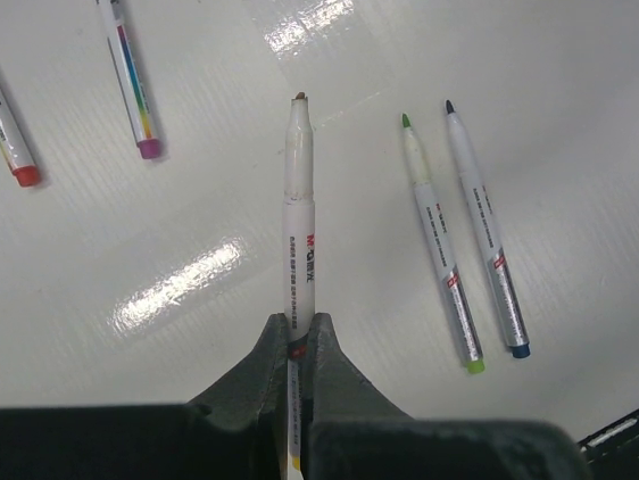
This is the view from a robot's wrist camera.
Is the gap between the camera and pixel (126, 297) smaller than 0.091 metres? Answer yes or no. No
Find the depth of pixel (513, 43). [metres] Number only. 0.220
